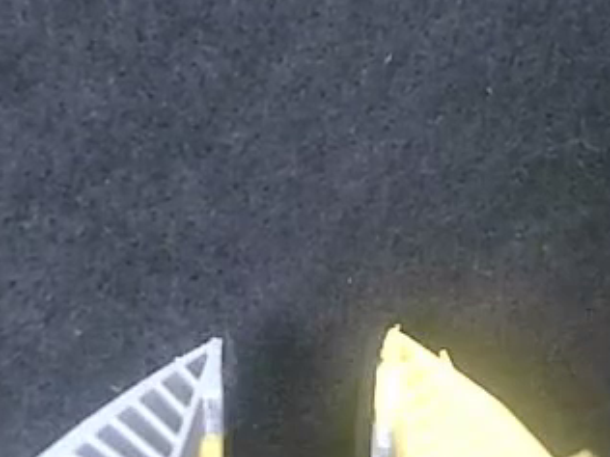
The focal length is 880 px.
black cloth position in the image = (346, 26)
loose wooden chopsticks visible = no
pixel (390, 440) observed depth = 4.3 in
